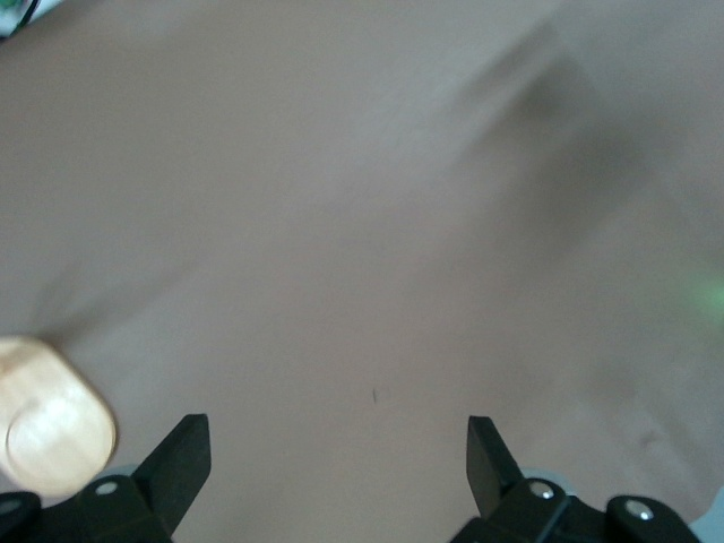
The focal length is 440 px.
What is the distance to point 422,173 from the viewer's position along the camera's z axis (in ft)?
2.129

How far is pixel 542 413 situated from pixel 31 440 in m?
0.717

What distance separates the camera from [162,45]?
1.954ft

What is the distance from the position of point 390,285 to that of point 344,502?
323 mm

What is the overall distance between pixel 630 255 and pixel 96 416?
82.1cm

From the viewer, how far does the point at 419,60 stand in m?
0.647

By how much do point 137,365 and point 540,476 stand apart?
2.029 feet

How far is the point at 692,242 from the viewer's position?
715mm

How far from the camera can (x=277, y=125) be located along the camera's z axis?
619mm

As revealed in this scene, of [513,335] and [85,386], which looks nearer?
[85,386]

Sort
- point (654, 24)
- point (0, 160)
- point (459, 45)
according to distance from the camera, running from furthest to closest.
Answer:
point (654, 24), point (459, 45), point (0, 160)

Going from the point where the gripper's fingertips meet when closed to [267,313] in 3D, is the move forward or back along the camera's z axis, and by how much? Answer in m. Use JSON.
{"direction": "forward", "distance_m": 0.453}

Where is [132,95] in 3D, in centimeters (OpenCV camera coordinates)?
(-31.6, -24.6, 59.0)

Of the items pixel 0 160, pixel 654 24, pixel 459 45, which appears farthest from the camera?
pixel 654 24

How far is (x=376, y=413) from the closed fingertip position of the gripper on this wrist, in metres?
0.496

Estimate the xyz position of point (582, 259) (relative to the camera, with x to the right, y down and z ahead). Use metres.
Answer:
(0.340, -0.026, 0.685)

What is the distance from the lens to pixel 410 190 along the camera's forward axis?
64.6 cm

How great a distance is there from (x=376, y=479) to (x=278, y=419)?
16.9 cm

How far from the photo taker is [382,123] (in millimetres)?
640

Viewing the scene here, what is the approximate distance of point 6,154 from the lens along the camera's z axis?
56.8 centimetres

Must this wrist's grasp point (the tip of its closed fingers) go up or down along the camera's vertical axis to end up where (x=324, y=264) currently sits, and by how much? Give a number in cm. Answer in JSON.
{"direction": "up", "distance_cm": 8.0}

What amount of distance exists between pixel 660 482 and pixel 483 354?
1.231 feet

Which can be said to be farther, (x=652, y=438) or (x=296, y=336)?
(x=652, y=438)

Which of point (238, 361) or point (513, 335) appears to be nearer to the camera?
point (238, 361)

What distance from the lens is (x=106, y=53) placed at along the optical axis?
0.585m

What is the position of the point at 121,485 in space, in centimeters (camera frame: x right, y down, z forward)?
(-5.9, 5.1, 10.6)

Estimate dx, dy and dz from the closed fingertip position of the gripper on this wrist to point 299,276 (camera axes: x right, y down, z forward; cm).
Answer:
(-8.4, -6.2, 45.9)
